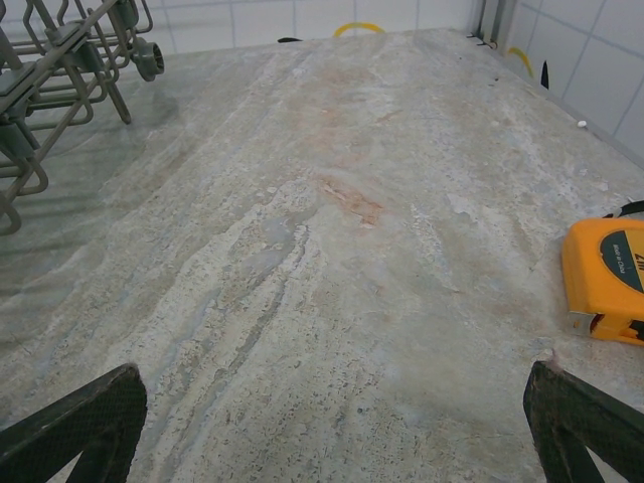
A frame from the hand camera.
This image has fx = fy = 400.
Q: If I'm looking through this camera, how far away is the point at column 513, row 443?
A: 0.132 meters
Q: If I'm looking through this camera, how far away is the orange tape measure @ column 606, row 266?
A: 0.160 meters
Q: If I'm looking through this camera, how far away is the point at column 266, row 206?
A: 0.229 meters
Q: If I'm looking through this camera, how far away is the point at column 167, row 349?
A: 0.164 meters
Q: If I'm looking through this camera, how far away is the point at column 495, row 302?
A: 0.174 meters
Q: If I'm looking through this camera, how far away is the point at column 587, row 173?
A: 0.239 meters
